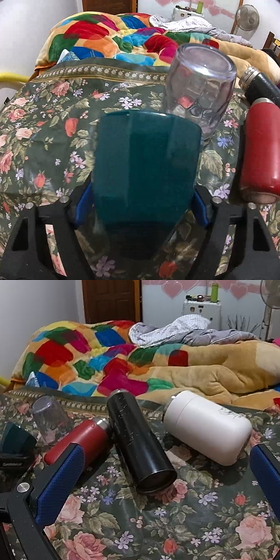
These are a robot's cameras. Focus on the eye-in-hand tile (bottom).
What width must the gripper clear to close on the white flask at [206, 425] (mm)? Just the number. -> 78
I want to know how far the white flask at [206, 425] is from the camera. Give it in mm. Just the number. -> 274
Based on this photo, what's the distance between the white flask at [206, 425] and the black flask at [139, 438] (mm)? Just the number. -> 97
